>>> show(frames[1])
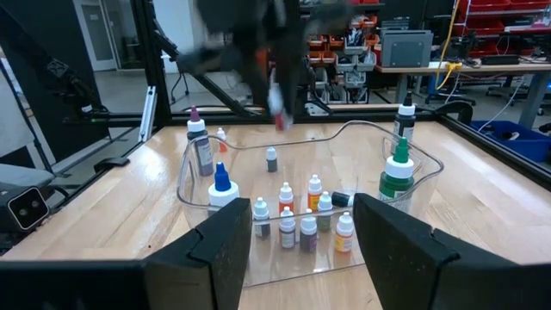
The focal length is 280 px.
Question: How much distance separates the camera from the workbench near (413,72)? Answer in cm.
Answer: Approx. 202 cm

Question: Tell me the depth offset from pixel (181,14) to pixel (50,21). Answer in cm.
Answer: Approx. -210 cm

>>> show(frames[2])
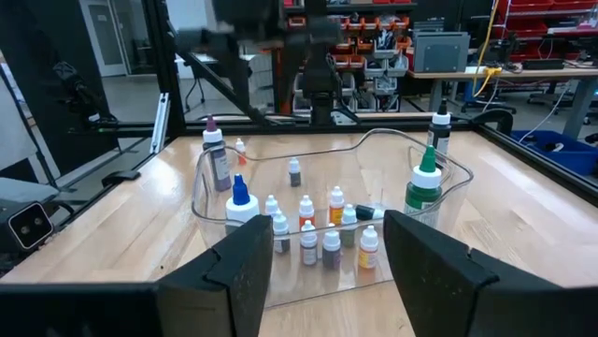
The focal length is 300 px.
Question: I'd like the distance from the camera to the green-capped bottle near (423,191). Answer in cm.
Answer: Approx. 30 cm

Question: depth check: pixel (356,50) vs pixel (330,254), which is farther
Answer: Pixel (356,50)

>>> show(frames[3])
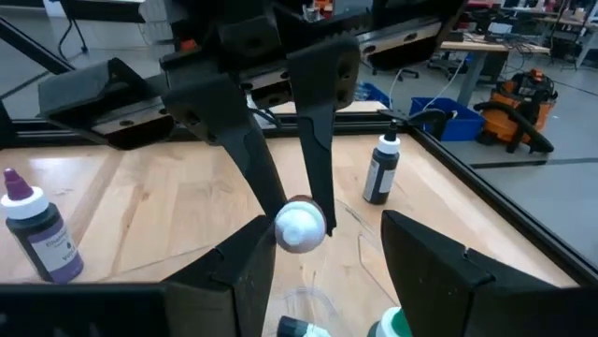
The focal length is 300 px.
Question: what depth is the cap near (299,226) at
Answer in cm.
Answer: Approx. 10 cm

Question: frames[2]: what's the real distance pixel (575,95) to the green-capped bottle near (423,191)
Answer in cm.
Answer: Approx. 292 cm

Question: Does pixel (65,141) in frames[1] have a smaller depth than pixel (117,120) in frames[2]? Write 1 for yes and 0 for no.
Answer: 0

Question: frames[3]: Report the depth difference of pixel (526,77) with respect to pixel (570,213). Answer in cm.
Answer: Approx. 44 cm

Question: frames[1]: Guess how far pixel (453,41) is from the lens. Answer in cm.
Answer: Approx. 234 cm

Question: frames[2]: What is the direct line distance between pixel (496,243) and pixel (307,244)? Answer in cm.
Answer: Approx. 24 cm

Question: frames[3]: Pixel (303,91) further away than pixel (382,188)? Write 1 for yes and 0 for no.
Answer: 0

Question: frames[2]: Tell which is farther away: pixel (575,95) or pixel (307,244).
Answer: Pixel (575,95)

